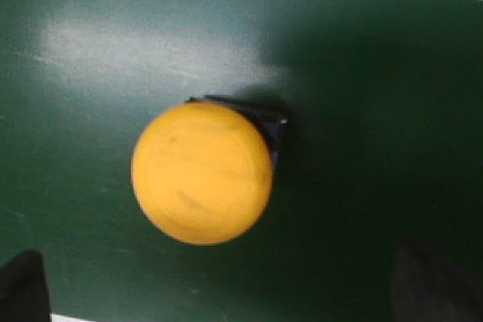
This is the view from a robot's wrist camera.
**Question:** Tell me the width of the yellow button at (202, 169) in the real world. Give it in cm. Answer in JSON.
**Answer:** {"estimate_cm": 3.6}

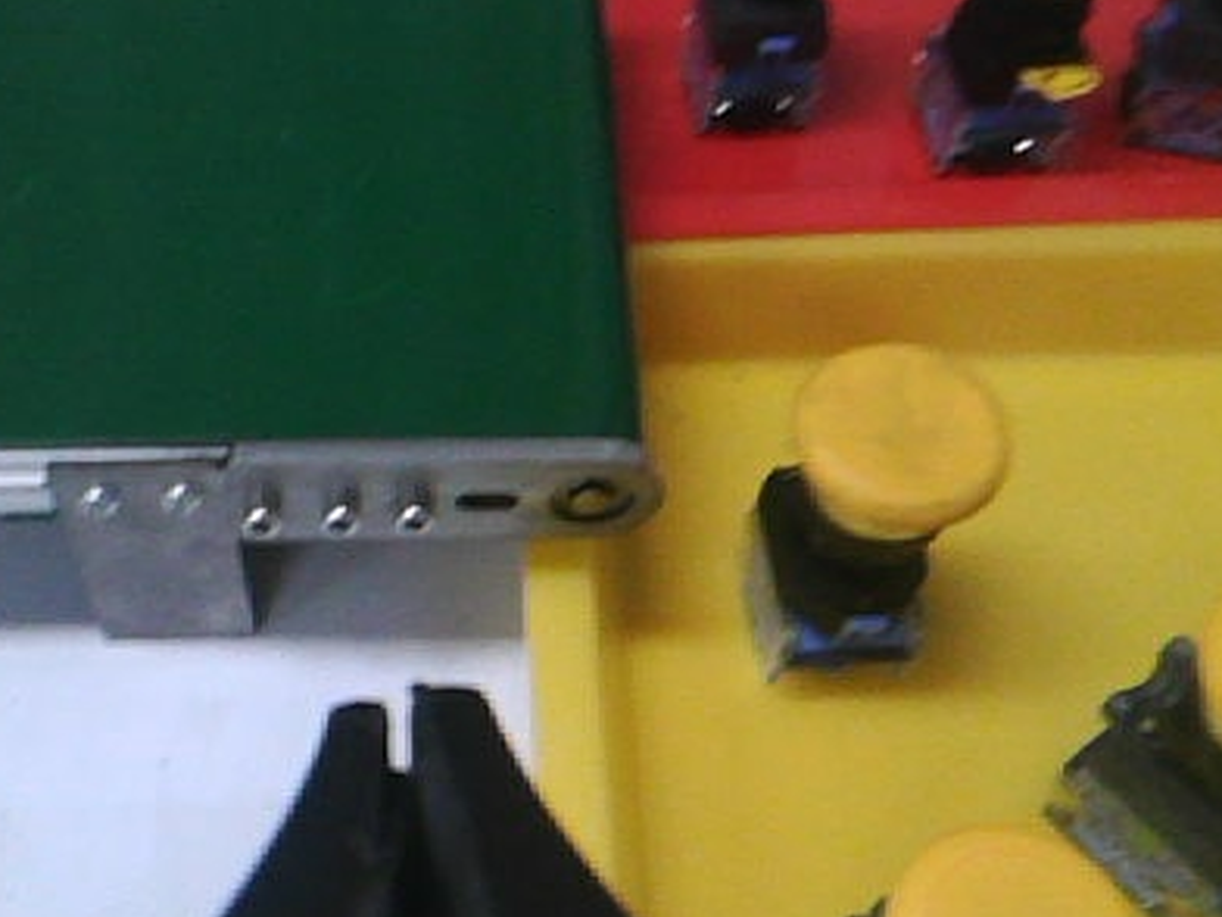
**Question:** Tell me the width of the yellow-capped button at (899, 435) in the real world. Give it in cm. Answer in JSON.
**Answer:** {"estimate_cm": 3.8}

